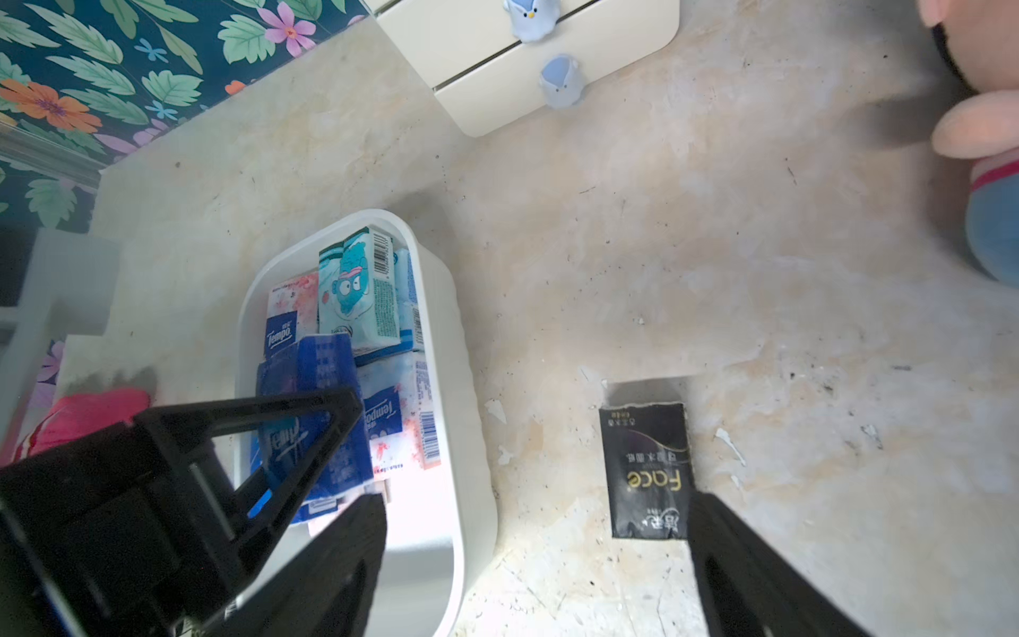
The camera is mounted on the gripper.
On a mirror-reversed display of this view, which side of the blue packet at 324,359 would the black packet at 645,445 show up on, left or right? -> Left
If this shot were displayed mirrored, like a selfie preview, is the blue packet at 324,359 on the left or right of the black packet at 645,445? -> Right
